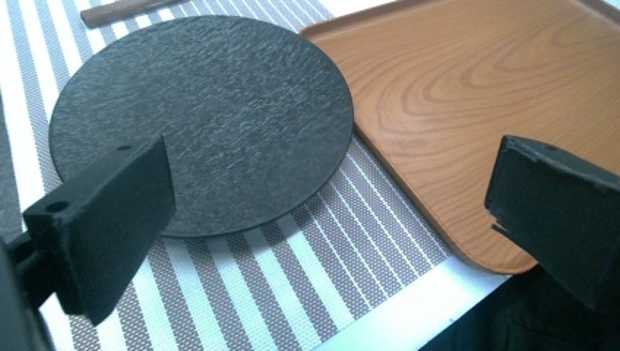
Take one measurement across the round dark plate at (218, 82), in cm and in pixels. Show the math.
True size ≈ 20.1 cm
Edge pixels: (50, 126), (351, 126)
Apparent size = 351 - 50 = 301 px
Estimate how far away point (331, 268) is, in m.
0.196
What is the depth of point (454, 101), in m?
0.279
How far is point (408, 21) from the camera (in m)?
0.338
